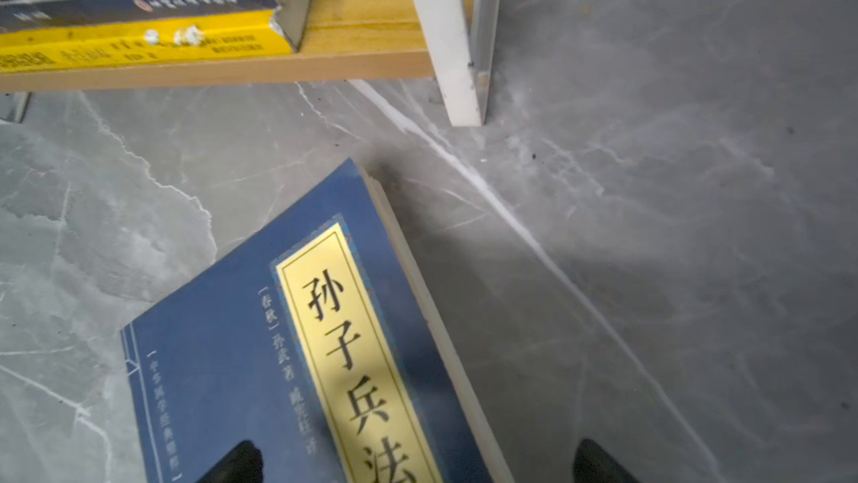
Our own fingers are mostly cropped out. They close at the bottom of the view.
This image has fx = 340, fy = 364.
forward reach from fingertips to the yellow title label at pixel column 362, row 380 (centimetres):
2.1
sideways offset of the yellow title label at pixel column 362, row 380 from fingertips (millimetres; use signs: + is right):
-15
